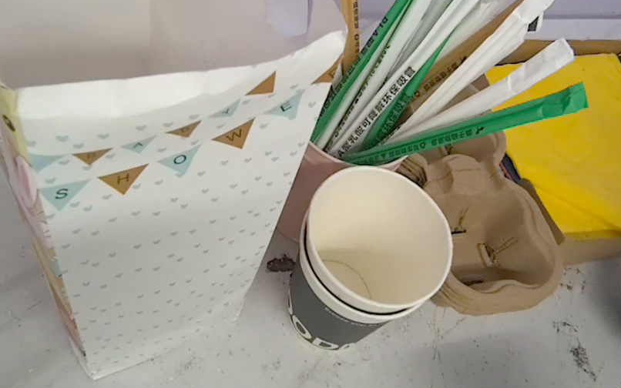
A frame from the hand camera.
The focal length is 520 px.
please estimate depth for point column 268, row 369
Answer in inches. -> 15.0
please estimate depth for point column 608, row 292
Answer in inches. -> 19.4
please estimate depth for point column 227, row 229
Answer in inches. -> 10.1
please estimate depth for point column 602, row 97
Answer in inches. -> 22.4
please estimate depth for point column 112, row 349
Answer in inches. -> 12.3
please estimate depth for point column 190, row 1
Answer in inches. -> 12.8
